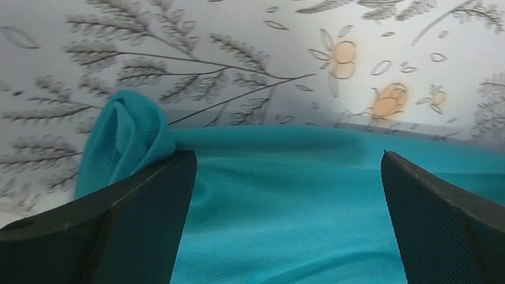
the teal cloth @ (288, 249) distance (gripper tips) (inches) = 2.8
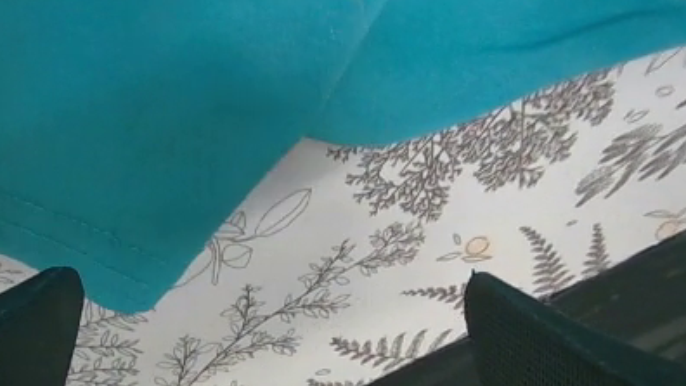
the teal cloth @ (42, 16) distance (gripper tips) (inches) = 3.0
